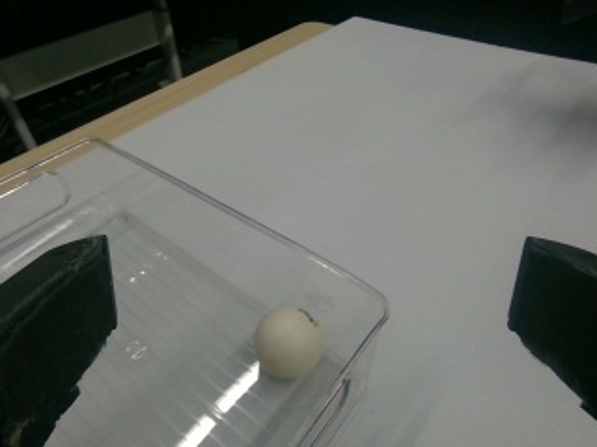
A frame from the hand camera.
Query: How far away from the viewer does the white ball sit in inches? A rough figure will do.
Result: 9 inches
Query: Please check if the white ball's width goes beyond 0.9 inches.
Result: yes
